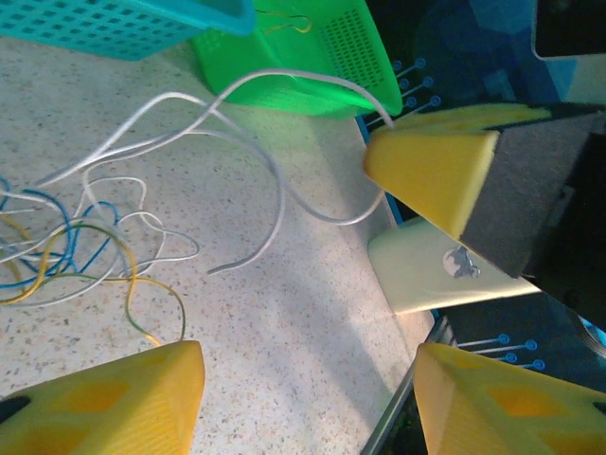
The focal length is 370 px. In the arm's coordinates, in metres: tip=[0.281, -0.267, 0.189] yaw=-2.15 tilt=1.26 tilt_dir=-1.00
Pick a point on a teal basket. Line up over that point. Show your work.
Teal basket: at (123, 28)
Where the gripper would land: (35, 409)
Gap right in the picture: about -0.051 m (measured in the arm's xy plane; from this camera angle, the point appears right of the landing spot)
Gap up in the picture: about 0.219 m
Picture right, in the arm's axes = (cos(yaw), sin(yaw)) = (cos(-2.15), sin(-2.15)) = (-0.547, -0.837)
Picture up, in the arm's axes = (-sin(yaw), cos(yaw)) = (0.837, -0.547)
Move = gap right * picture right + gap up * picture up = -0.051 * (-0.547, -0.837) + 0.219 * (0.837, -0.547) = (0.211, -0.077) m
Target = tip + move = (0.281, -0.267) + (0.211, -0.077) = (0.492, -0.344) m
Length of the move = sqrt(0.211^2 + (-0.077)^2) = 0.225 m
Already lined up (within 0.02 m)? 0.225 >= 0.02, so no
